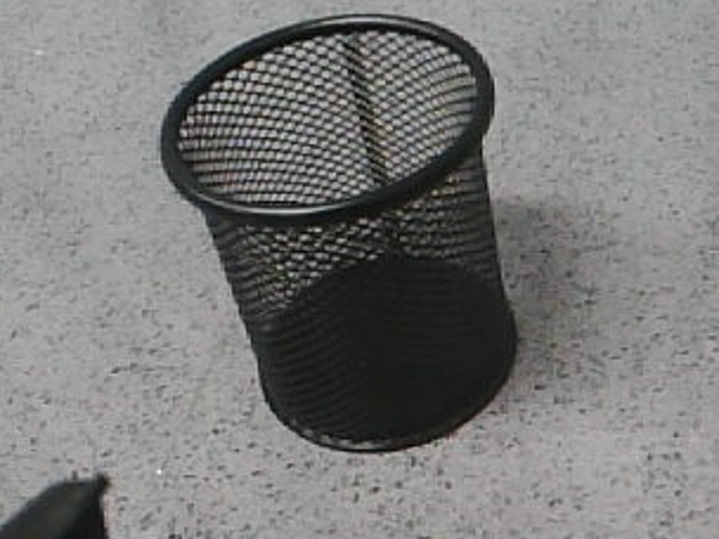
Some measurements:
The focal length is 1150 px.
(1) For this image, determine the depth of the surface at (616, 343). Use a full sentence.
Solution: The distance between the lens and the surface at (616, 343) is 356 mm.
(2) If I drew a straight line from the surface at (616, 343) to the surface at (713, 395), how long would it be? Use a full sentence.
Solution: The Euclidean distance from the surface at (616, 343) to the surface at (713, 395) measures 35 mm.
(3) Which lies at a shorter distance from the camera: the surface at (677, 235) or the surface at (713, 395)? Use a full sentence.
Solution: Comparing how far the surface at (677, 235) and the surface at (713, 395) are from the camera, the nearer is the surface at (713, 395).
